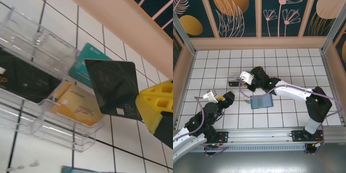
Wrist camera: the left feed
- depth at the black card @ (x=112, y=86): 22.3cm
- estimated depth of the spot at (x=113, y=24): 69.1cm
- 3D distance between the orange card @ (x=77, y=108) and the black card @ (x=112, y=86): 11.6cm
- the spot at (x=67, y=95) to the spot at (x=52, y=47) dist: 16.5cm
- the spot at (x=52, y=47) camera distance: 43.6cm
